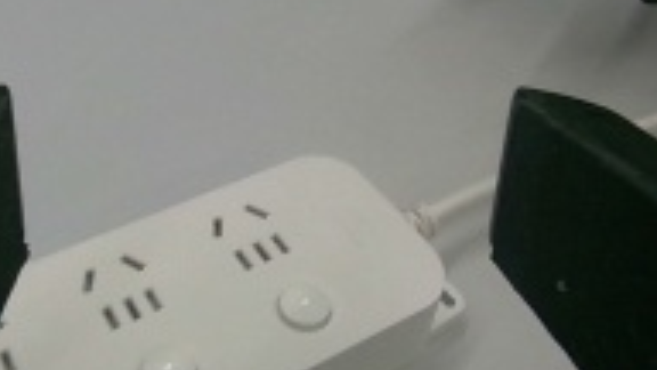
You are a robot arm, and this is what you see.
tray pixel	Not in frame
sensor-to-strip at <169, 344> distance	19.4 cm
